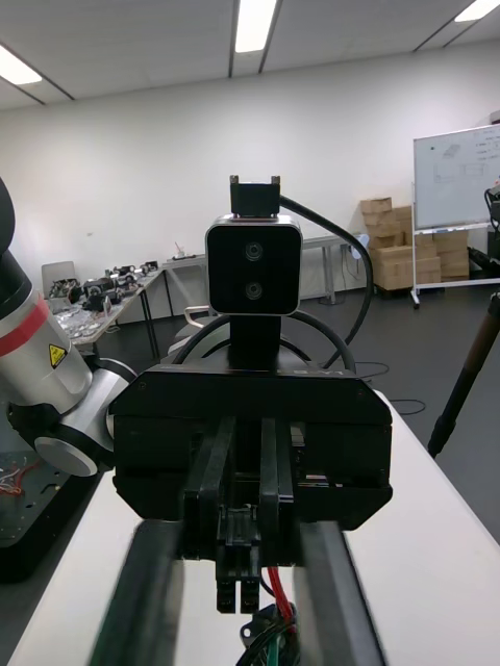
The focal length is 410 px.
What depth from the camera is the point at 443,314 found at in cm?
394.7

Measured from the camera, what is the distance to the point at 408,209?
4.498 metres

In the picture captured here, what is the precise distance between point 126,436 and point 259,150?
4909 mm

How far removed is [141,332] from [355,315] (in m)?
2.353

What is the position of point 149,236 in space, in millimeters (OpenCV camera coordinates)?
(-1111, -1145, 4805)

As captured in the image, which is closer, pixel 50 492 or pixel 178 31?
pixel 50 492

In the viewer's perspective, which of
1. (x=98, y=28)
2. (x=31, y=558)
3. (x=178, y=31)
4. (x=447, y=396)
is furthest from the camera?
(x=178, y=31)

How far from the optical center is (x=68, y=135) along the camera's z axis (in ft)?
14.808

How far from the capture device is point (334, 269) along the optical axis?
4.985 m

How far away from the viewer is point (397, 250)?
14.513 ft

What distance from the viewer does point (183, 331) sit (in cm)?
287.3

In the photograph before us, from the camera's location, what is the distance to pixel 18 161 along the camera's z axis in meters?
4.566

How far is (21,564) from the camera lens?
1.553m

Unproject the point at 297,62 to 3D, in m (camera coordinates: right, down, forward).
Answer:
(0.568, -2.901, 4.330)

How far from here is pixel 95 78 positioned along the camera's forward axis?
13.074 feet

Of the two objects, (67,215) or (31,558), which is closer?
(31,558)

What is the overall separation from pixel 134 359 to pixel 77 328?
1304 millimetres

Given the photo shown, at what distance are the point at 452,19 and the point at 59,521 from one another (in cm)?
510.7

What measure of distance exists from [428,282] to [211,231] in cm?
474.8

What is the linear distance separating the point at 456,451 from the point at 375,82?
4164 millimetres

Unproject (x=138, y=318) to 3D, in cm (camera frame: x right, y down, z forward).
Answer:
(-126.5, -18.1, 488.7)

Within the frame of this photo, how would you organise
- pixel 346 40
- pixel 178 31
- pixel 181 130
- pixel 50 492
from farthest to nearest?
pixel 181 130 > pixel 346 40 > pixel 178 31 > pixel 50 492

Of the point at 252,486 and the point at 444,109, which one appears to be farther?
the point at 444,109
